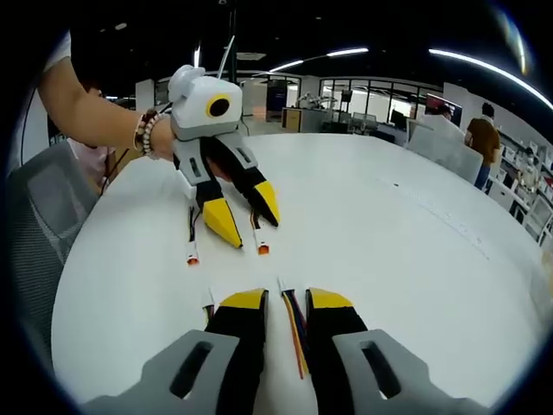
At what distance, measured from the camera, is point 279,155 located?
425 mm

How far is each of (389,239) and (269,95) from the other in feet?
20.68

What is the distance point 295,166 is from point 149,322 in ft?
1.13

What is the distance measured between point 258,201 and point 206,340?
153mm

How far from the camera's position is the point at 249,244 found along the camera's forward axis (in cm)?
17.4

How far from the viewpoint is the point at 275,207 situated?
0.20 m

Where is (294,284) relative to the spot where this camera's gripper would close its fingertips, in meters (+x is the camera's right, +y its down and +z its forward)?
(-0.003, 0.004, 0.010)

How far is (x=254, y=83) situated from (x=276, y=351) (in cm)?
646.6

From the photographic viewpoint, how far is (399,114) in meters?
3.54

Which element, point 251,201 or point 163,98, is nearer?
point 251,201

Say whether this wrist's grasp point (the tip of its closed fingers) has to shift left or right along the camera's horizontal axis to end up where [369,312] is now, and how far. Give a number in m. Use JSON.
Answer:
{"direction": "right", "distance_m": 0.055}

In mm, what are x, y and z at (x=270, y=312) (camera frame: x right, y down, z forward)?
(-9, 73, 116)

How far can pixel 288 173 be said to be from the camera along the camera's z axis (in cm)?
32.8

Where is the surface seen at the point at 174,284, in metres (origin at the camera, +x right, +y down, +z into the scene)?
(-0.091, 0.063, 0.124)

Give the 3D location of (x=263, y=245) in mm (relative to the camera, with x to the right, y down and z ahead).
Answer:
(-20, 33, 173)

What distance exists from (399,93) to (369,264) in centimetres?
643.6

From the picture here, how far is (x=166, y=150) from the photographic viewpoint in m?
0.19

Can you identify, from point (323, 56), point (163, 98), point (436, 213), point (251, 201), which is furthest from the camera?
point (163, 98)

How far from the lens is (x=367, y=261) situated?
15.8 cm

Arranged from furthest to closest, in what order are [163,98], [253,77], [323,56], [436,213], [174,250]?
[253,77], [163,98], [323,56], [436,213], [174,250]

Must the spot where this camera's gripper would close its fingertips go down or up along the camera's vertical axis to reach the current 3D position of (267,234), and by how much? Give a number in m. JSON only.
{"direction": "up", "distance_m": 0.030}

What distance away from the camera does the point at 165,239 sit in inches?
6.57

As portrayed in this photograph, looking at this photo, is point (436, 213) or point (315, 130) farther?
point (315, 130)

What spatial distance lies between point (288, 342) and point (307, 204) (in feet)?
0.57

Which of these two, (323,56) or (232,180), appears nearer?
(232,180)

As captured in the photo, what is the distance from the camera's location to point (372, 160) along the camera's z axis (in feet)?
1.51

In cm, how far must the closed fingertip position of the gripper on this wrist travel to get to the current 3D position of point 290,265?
2.8
